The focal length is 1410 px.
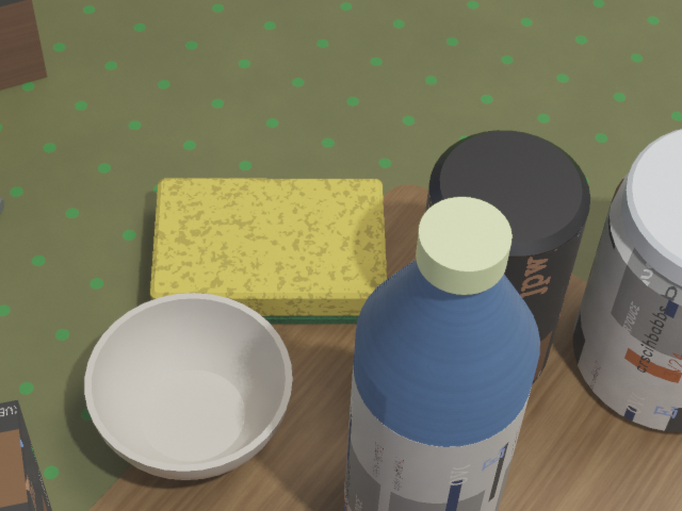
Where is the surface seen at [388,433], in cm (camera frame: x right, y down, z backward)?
(1.7, 6.4, -50.6)

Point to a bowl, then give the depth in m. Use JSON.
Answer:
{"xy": [189, 385], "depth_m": 0.648}

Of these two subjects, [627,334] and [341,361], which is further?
[341,361]

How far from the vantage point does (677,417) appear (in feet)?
2.06

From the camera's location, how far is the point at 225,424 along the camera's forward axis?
0.64m

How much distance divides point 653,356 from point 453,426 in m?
0.15

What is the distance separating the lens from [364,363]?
19.43 inches

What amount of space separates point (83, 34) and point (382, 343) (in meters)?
0.37

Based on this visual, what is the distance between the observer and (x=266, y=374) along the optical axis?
0.64m

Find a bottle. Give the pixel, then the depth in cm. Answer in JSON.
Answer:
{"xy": [441, 371], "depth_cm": 47.5}

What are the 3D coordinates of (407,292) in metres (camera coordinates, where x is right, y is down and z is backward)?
(0.022, 0.012, -0.474)

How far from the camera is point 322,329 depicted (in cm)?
67.3

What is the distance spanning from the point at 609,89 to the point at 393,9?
13.1cm

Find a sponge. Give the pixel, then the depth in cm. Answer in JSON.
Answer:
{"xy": [272, 245], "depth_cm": 67.1}

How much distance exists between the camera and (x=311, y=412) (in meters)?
0.65

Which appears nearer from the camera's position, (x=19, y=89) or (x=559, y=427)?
(x=559, y=427)

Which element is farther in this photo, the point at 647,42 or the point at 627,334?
the point at 647,42

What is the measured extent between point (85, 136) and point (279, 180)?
117mm

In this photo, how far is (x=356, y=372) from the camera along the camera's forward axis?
508mm

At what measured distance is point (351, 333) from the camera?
67.2 cm
